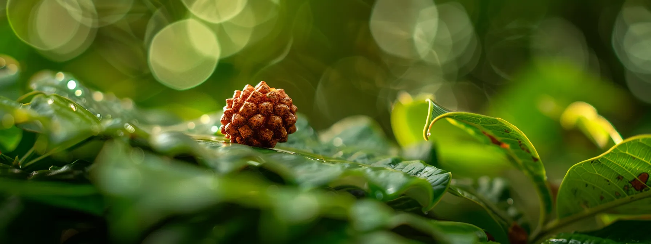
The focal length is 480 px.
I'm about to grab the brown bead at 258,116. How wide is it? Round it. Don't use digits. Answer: two centimetres
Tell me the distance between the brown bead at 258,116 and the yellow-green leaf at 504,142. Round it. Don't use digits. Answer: seven centimetres
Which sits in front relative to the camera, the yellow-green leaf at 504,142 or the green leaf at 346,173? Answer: the green leaf
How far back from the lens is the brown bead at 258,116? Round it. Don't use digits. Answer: fifteen centimetres
